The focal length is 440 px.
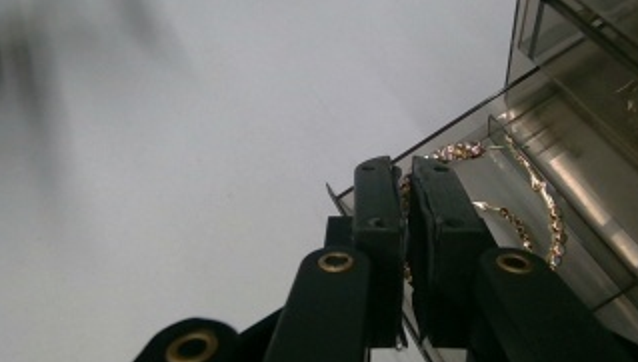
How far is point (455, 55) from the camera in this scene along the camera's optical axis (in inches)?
7.63

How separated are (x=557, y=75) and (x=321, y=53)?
12.0cm

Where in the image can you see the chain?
[555, 225]

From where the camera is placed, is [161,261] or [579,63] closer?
[579,63]

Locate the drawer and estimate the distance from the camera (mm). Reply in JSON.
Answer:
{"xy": [633, 251], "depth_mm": 141}

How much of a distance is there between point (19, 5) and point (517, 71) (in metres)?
0.34

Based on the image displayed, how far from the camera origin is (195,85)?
0.24 meters

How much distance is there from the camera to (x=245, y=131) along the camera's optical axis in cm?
21.5

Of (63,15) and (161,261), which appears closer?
(161,261)

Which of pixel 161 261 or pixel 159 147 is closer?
pixel 161 261

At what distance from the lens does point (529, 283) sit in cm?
6.2

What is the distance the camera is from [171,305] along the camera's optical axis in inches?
7.54

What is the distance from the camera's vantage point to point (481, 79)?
0.18 m

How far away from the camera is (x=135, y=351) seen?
18.8cm

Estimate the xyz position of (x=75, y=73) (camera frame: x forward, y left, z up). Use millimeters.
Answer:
(272, 147, 66)

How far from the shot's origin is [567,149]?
161 mm

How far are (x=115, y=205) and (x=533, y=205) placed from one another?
0.627 feet

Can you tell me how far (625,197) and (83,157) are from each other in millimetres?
255

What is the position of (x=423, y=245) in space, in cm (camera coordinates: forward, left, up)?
(8.0, -1.9, -1.2)
